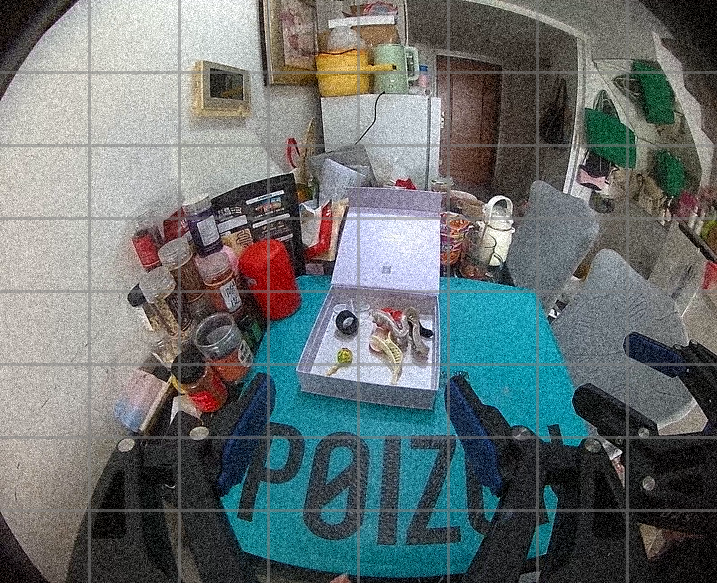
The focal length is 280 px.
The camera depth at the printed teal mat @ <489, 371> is 45.1 centimeters.
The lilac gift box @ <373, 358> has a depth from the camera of 49.2 centimeters.
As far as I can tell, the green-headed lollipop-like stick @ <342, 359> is 47.5 centimeters from the camera.
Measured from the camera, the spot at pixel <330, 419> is 40.5 centimeters away.
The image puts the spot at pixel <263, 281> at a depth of 51.3 centimeters.
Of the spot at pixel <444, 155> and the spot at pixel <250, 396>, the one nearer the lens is the spot at pixel <250, 396>.
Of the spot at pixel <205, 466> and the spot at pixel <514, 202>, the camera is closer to the spot at pixel <205, 466>.
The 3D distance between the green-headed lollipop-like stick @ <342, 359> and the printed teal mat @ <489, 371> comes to 27.0 centimeters.
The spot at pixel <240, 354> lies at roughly 43.7 centimeters from the camera.
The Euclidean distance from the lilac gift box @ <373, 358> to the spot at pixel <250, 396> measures 40.5 centimeters.
